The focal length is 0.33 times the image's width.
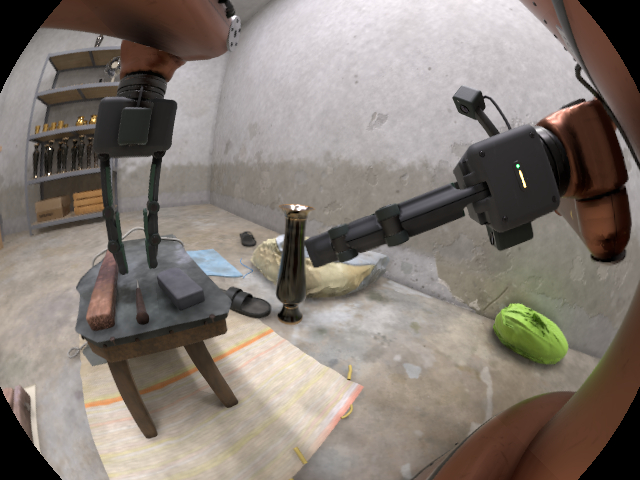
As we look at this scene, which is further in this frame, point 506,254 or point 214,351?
point 506,254

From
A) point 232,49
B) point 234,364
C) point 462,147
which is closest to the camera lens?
point 232,49

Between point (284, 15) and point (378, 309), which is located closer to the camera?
point (378, 309)

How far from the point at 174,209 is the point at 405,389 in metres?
2.572

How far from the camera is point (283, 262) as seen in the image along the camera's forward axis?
540mm

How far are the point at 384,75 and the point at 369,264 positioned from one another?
0.893m

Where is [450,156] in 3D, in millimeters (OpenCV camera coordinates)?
(508, -325, 673)

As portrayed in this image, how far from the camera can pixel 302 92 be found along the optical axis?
1146 millimetres

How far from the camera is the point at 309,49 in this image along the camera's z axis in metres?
1.039

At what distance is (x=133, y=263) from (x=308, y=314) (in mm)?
511

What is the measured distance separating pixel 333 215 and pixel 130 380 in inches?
42.27

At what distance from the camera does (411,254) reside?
33.72 inches

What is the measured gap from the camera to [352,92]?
0.912m

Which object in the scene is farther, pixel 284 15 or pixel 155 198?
pixel 284 15

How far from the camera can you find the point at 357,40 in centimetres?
80.4

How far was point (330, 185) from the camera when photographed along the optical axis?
1112 millimetres

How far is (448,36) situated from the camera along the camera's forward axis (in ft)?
1.639

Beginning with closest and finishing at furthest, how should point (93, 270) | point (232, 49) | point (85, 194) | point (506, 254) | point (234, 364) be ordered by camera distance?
point (232, 49) < point (93, 270) < point (234, 364) < point (506, 254) < point (85, 194)

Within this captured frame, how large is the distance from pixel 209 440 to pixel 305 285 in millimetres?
448

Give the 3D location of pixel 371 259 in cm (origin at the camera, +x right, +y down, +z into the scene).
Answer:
(20.1, 7.6, 81.1)

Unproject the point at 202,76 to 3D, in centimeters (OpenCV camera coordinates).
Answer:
(-148.8, -207.0, 182.7)

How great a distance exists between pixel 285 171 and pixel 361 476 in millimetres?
1473

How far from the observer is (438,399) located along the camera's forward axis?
1.087 ft
